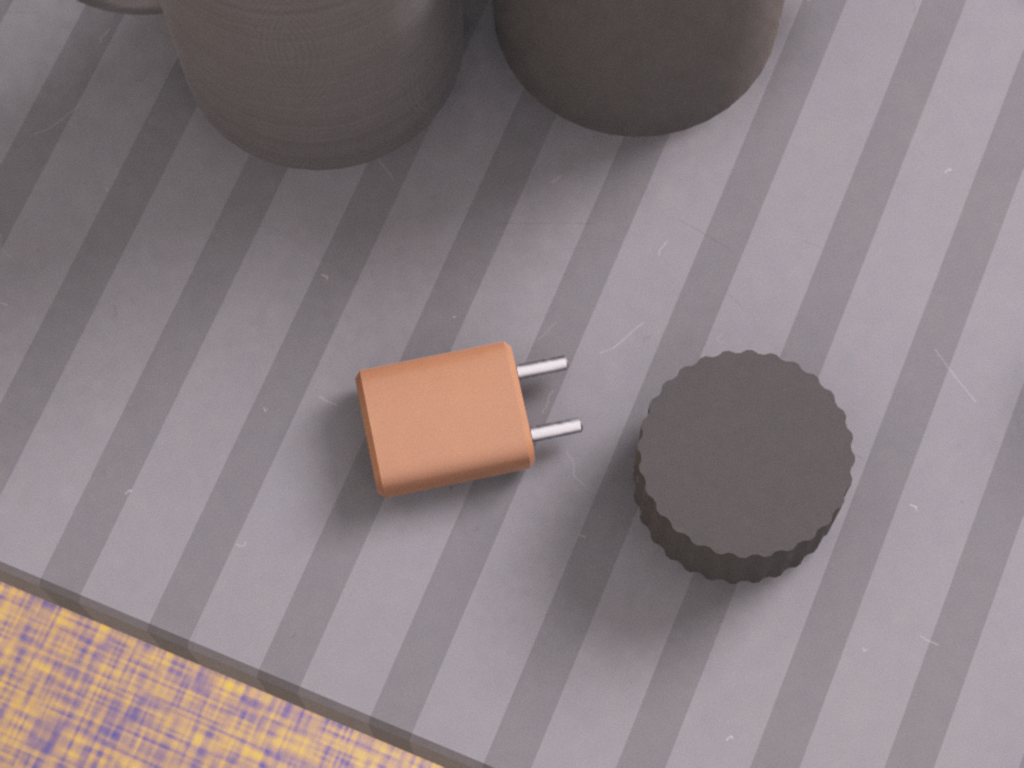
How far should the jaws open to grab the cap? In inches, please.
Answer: 2.3
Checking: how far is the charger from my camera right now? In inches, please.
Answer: 23.9
